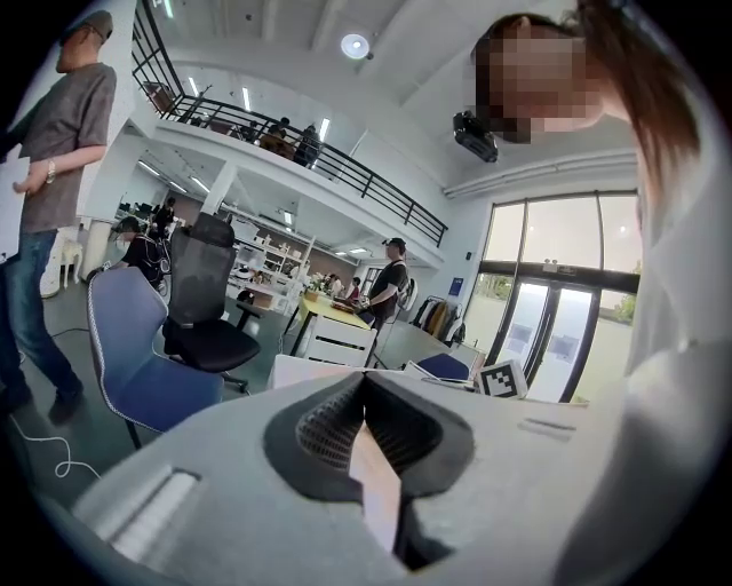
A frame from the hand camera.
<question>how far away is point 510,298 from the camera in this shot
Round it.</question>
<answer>2.8 m</answer>
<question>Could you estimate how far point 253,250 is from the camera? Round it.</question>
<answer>2.9 m</answer>
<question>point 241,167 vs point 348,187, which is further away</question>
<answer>point 348,187</answer>
